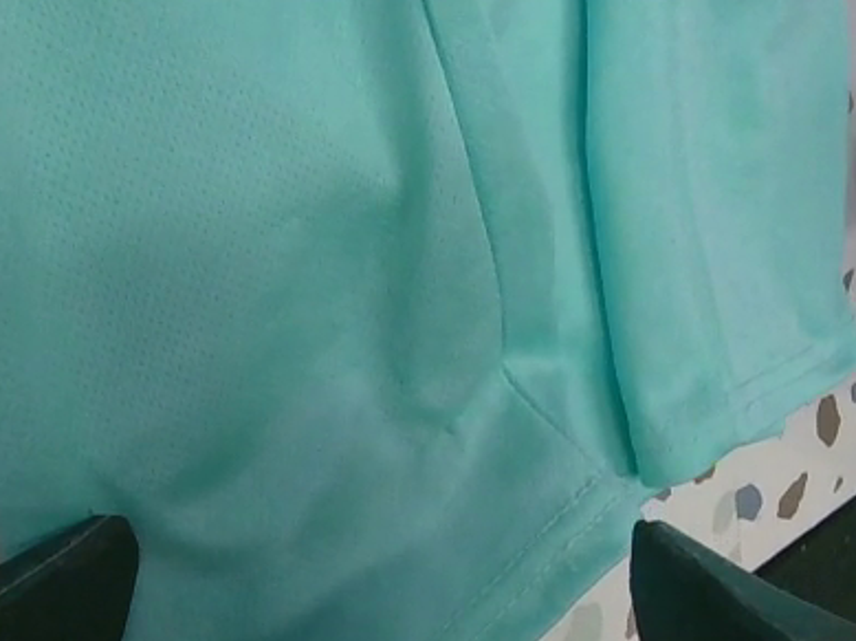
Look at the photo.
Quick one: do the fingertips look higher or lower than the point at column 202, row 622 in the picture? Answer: Higher.
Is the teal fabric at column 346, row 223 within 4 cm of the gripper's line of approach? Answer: Yep.
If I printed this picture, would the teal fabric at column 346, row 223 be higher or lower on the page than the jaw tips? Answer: Higher.
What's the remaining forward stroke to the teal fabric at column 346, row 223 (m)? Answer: 0.051
